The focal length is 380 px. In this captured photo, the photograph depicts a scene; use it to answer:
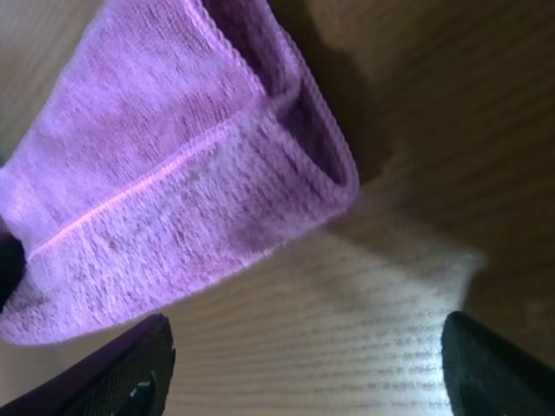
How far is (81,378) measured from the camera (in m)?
0.07

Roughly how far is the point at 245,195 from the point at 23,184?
0.18 metres

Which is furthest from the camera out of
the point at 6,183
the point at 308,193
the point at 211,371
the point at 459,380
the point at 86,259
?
the point at 6,183

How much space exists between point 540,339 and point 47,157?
22.5 cm

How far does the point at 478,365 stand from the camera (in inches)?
2.70

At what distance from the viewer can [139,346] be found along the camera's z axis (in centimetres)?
8.2

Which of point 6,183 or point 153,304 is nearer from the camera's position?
point 153,304

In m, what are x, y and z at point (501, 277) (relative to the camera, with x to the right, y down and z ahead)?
(0.055, 0.017, 0.089)

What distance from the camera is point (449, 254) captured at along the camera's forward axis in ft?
0.32

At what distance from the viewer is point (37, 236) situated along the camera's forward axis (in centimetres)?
24.6

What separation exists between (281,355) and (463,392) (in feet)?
0.25

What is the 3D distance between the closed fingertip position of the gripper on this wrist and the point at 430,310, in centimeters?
3.8

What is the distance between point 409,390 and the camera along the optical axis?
0.11m

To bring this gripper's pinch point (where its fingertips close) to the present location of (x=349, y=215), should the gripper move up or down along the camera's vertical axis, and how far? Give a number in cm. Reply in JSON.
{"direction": "up", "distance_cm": 3.2}

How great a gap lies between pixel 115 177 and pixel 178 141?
47mm

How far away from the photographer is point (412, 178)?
0.328 feet

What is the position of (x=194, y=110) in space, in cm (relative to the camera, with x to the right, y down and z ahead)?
(-2.8, -3.4, 13.2)

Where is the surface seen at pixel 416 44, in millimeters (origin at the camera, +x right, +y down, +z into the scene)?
(36, -42, 94)

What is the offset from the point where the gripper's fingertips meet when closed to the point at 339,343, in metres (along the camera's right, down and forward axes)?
(0.014, 0.010, 0.028)

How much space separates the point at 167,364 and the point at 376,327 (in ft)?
0.20

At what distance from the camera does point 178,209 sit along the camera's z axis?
138 mm

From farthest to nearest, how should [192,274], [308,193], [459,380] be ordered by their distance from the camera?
[192,274] > [308,193] > [459,380]

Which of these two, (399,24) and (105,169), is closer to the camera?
(399,24)

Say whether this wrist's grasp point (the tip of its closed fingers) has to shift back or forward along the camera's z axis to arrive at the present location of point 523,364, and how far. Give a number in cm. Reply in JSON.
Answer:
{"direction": "back", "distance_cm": 3.0}

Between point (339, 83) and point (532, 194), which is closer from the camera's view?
point (532, 194)

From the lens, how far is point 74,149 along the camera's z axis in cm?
18.6
